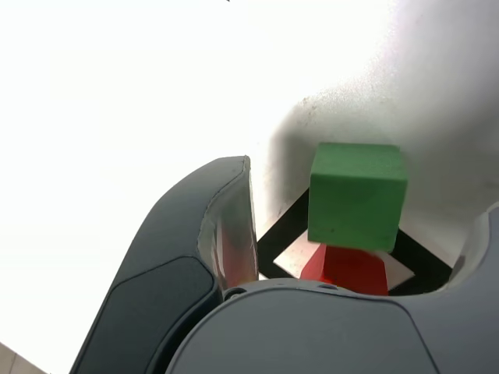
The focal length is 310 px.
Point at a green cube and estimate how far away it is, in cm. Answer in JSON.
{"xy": [357, 179], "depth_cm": 13.1}
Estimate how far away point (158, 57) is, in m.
0.172
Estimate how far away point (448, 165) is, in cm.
15.3
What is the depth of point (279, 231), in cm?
20.7
